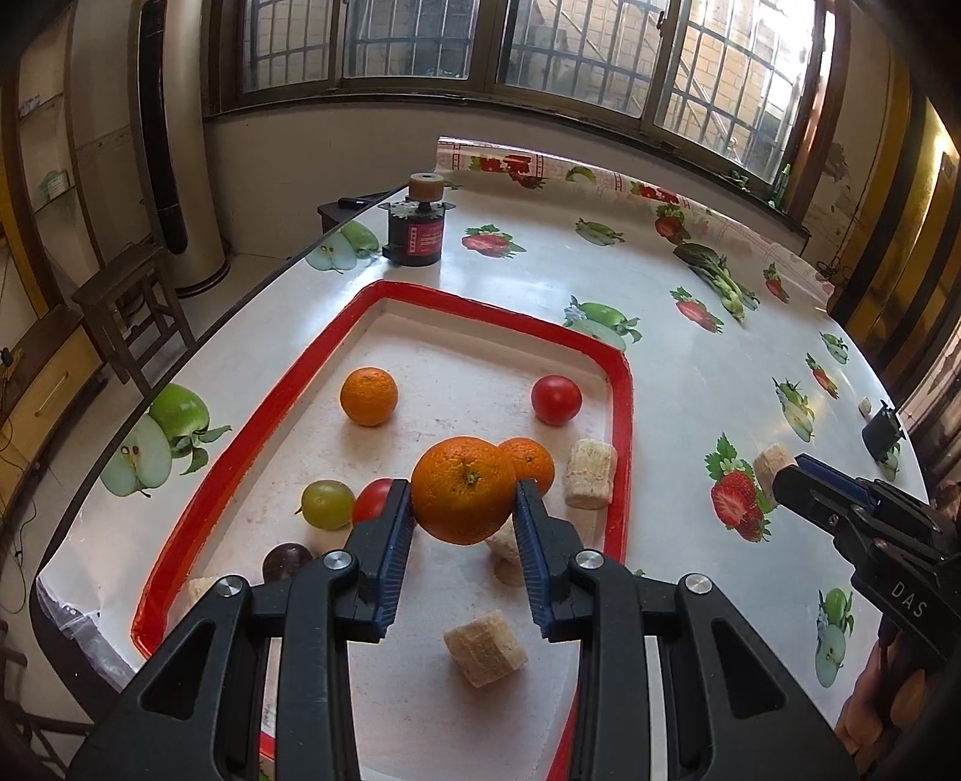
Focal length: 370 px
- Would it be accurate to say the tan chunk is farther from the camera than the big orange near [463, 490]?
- yes
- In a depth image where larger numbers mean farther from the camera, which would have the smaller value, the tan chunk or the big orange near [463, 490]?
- the big orange
